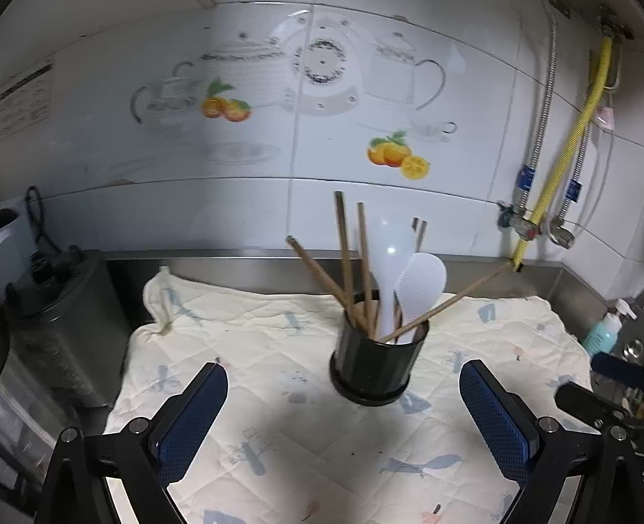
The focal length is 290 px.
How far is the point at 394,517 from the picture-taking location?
0.201 meters

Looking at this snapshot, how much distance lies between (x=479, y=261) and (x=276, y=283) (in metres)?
0.357

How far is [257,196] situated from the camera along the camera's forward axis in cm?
38.6

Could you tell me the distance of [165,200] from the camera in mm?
365

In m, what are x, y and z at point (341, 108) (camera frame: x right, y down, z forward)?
(0.022, -0.200, 0.339)

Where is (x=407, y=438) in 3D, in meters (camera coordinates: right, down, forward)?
(0.100, 0.210, 0.288)

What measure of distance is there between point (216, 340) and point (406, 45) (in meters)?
0.497

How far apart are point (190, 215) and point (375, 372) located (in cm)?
32.3

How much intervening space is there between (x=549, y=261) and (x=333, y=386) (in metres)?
0.572

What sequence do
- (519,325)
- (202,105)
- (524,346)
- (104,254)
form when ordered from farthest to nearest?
(519,325) → (524,346) → (104,254) → (202,105)

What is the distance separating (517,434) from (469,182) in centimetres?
44.0

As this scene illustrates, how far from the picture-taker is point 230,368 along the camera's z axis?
0.358m

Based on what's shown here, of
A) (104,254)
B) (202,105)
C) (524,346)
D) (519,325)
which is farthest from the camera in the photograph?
(519,325)

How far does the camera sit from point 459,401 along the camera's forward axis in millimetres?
334

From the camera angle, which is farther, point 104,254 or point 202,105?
point 104,254

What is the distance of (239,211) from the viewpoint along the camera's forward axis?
0.393 meters

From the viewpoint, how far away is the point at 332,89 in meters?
0.325

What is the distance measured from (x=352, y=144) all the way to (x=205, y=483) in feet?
1.455

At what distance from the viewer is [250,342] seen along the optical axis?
404 mm

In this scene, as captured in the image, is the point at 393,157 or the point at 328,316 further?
the point at 328,316

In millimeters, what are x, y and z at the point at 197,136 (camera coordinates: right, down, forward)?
(-164, -165, 329)

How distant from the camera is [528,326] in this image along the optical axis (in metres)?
0.470

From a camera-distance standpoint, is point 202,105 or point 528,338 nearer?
point 202,105
